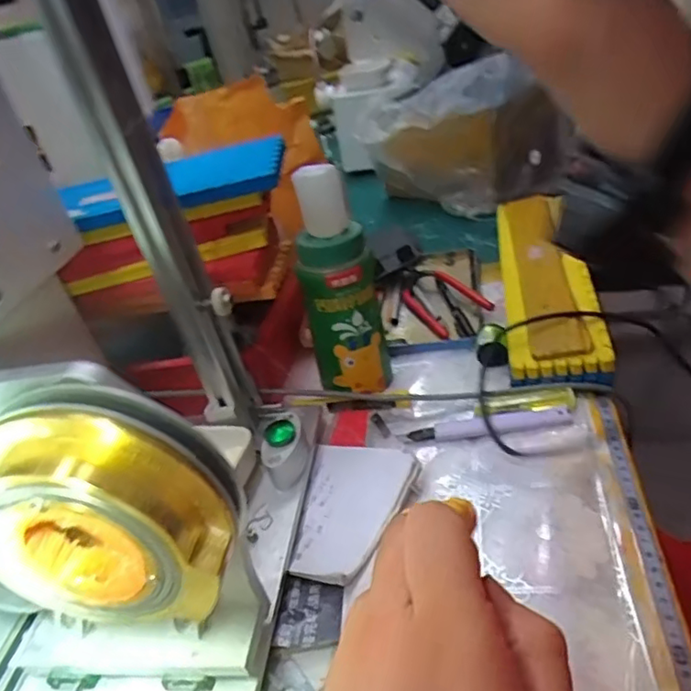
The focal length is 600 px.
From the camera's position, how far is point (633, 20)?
0.247m

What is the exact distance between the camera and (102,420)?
234 mm

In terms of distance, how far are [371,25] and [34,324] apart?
0.835m

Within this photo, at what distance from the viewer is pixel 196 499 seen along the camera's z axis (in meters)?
0.253

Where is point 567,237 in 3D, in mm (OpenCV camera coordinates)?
(106, -51, 284)

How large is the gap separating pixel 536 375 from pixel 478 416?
0.062 m

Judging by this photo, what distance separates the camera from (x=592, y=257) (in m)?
0.291

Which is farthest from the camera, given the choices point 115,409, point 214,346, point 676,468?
point 676,468

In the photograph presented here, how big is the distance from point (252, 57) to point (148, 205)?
1.465m

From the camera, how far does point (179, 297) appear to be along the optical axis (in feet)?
1.355

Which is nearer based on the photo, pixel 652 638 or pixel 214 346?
pixel 652 638

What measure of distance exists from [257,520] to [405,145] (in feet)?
1.771

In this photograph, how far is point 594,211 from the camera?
0.269m

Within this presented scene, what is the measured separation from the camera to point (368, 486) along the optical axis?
16.83 inches

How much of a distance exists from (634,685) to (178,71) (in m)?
1.594

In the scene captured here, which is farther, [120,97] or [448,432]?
[448,432]

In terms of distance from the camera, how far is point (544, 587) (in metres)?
0.348

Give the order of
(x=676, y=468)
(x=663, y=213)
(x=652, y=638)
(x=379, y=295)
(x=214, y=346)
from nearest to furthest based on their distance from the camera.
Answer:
(x=663, y=213)
(x=652, y=638)
(x=214, y=346)
(x=676, y=468)
(x=379, y=295)

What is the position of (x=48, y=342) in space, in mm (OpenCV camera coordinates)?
(-235, -3, 473)

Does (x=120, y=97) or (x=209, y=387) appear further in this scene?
(x=209, y=387)

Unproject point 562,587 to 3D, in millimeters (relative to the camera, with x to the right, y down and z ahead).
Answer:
(126, 141, 346)

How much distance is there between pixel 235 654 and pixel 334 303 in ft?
0.870

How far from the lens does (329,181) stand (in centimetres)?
45.6
